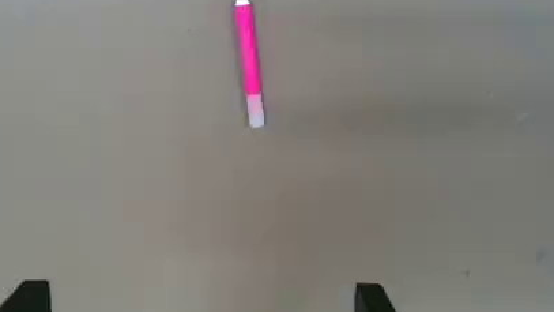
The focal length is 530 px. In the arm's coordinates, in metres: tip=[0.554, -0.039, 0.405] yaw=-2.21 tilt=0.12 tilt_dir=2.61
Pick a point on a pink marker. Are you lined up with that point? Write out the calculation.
Pink marker: pixel (248, 61)
Going straight down, the gripper lands at: (227, 75)
Offset right in the picture ≈ 0.022 m
Offset up in the picture ≈ 0.015 m
Picture right, in the arm's axes = (cos(yaw), sin(yaw)) = (cos(-2.21), sin(-2.21)) = (-0.597, -0.803)
Picture up, in the arm's axes = (-sin(yaw), cos(yaw)) = (0.803, -0.597)
Move = offset right × picture right + offset up × picture up = 0.022 × (-0.597, -0.803) + 0.015 × (0.803, -0.597) = (-0.001, -0.027) m
Target = tip + move = (0.554, -0.039) + (-0.001, -0.027) = (0.553, -0.066) m
Distance to move = √((-0.001)² + (-0.027)²) = 0.027 m
Lined up (within 0.02 m)? 0.027 ≥ 0.02, so no
